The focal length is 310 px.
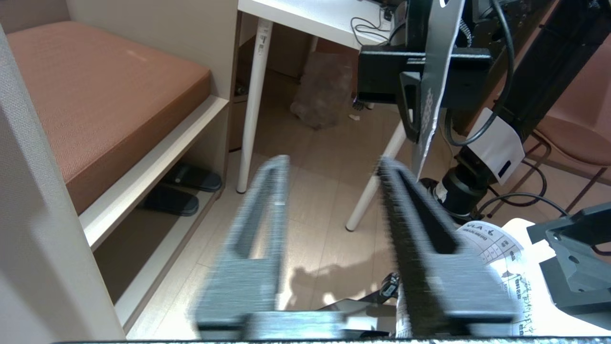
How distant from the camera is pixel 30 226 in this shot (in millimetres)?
265

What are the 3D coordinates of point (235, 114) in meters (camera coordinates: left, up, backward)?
(0.296, 0.258, -1.270)

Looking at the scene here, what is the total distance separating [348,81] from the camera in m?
1.580

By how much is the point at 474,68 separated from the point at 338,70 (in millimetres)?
1402

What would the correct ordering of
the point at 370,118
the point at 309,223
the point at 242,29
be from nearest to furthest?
the point at 242,29
the point at 309,223
the point at 370,118

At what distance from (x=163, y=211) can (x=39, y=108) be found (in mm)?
488

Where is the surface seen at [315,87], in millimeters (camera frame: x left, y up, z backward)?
(-40, 479, -1635)

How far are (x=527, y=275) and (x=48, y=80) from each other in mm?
893

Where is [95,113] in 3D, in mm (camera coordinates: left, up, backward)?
(426, 129, -614)

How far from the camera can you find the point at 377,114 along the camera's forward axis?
6.614 feet

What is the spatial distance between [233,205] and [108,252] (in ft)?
1.471

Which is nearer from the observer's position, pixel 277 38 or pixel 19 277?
pixel 19 277

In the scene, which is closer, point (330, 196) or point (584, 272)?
point (584, 272)

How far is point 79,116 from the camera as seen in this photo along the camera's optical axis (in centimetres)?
59.3

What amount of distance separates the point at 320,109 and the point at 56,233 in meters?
1.455

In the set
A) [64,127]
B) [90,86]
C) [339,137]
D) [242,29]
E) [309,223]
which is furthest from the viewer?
[339,137]

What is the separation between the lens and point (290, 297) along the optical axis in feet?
3.272

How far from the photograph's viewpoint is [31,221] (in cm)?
26.6

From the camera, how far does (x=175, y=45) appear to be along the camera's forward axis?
865 millimetres

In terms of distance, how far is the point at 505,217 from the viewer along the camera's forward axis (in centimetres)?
150.7

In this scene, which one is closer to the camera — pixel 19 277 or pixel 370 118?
pixel 19 277

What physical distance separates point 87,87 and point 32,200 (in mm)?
524

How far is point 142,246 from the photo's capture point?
0.919m
